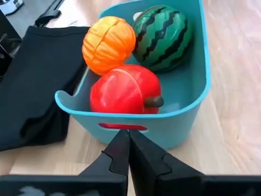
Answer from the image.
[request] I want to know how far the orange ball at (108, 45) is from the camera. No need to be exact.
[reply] It's about 16 cm away.
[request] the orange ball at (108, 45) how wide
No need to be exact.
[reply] Around 5 cm across.
